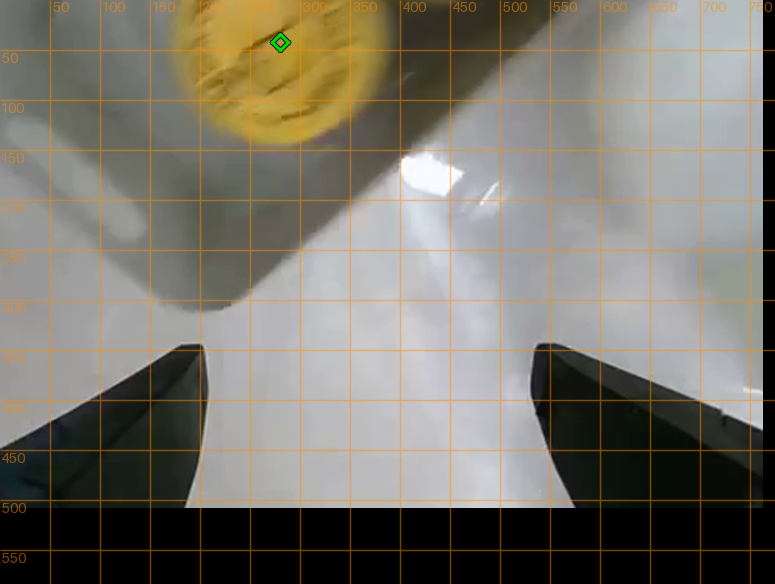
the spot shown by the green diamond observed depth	13.4 centimetres
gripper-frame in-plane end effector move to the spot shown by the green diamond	Left by 2.0 centimetres, then up by 5.7 centimetres
